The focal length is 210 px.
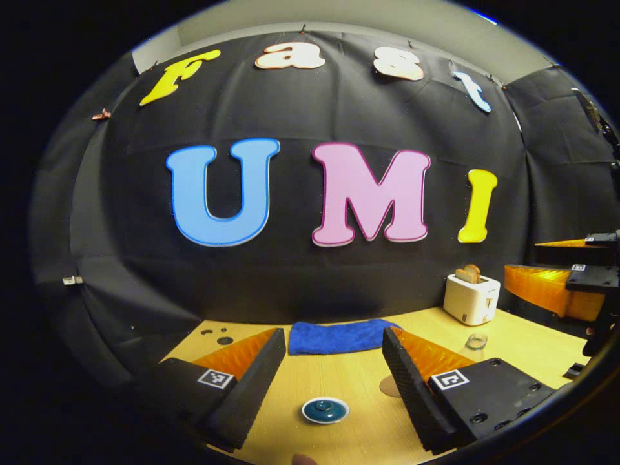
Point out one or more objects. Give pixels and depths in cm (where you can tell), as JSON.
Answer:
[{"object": "teacup", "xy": [325, 410]}, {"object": "round coaster", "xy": [390, 386], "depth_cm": 31.3}, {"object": "folded blue cloth", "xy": [340, 336], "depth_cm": 58.0}, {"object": "white toaster", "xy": [471, 298], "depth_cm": 48.7}, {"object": "wooden table", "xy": [343, 439]}, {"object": "small clear water bottle", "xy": [476, 340]}]

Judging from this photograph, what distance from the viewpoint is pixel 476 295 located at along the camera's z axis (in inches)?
18.22

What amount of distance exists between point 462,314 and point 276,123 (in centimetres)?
91.5

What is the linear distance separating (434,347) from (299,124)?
0.609m

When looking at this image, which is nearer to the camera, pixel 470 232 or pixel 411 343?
pixel 411 343

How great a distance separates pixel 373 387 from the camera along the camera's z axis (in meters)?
0.324

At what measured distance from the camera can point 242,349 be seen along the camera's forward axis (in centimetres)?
10.2

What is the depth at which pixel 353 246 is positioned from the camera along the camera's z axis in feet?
1.932

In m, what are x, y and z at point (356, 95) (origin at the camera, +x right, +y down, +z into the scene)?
(0.125, -0.481, 0.503)

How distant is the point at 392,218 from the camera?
578 mm

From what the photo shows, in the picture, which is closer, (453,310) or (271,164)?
(271,164)

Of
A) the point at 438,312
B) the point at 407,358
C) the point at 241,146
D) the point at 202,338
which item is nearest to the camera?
the point at 407,358

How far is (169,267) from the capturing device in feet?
1.835

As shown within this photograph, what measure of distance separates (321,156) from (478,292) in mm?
656

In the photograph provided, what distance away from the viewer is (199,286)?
594mm

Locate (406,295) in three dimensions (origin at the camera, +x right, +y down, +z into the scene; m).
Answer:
(0.331, 0.250, 0.644)

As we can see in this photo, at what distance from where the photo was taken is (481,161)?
0.528m

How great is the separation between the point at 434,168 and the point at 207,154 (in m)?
0.675
